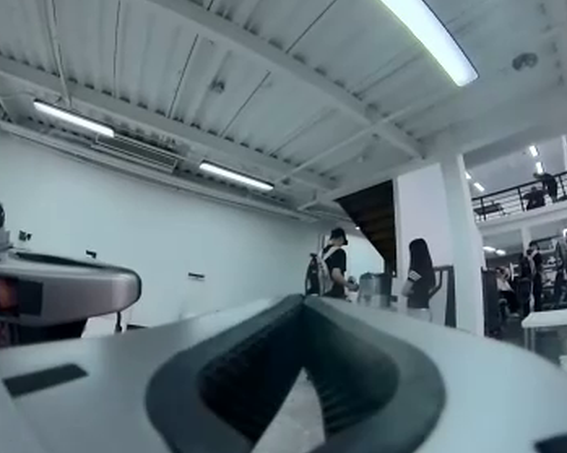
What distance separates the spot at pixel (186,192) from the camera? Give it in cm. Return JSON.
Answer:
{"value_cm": 422.5}
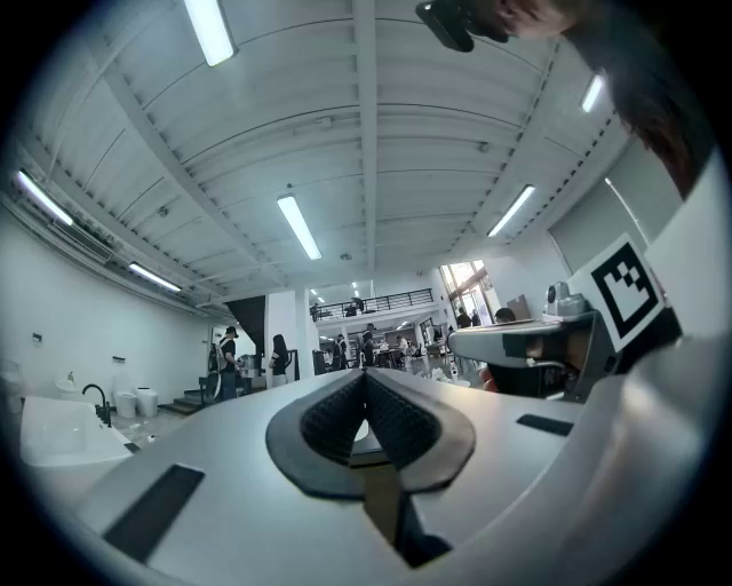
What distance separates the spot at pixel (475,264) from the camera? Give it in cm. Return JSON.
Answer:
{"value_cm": 473.6}
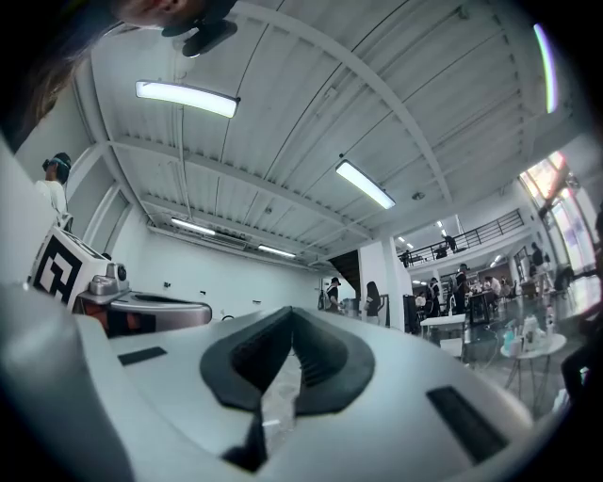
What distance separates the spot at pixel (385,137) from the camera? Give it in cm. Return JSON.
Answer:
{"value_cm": 128.7}
